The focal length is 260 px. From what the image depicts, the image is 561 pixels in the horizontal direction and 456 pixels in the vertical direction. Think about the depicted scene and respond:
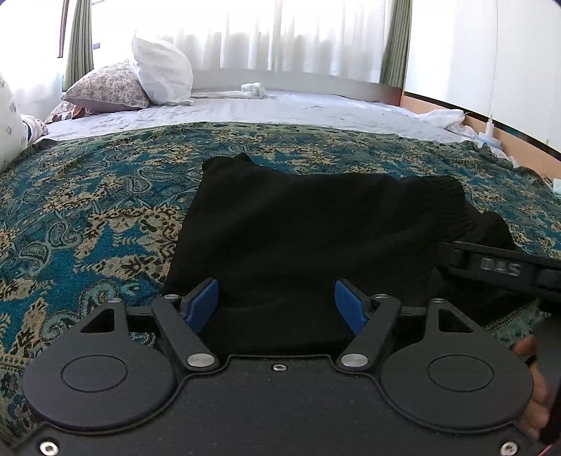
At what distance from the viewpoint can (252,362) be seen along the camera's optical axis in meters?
0.06

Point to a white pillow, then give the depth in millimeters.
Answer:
(161, 70), 877 millimeters

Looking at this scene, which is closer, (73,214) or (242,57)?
(73,214)

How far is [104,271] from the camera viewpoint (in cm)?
17.1

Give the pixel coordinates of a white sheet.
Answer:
(281, 109)

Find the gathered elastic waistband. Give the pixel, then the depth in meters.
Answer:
(453,201), 0.220 meters

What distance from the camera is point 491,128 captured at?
866 mm

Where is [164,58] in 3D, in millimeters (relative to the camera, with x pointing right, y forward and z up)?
(-483, 878, 682)

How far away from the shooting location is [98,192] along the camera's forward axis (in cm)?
27.8

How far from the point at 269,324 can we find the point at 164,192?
0.22 metres

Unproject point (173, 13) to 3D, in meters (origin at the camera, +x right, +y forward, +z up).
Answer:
(-0.679, 1.193, 1.335)

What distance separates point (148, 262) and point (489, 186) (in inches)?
24.57

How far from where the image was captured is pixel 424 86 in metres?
1.34

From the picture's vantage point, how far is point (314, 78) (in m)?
1.61

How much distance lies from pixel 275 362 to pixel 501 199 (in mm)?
545

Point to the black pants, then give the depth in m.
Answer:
[316,228], 0.200 m

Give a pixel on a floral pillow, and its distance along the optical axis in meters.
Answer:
(105, 88), 0.825 meters

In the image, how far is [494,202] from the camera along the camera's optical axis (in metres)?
0.36

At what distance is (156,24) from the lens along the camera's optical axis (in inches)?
47.30

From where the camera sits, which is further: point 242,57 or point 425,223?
point 242,57

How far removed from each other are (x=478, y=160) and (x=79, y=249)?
35.76 inches

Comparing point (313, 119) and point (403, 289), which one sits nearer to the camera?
point (403, 289)
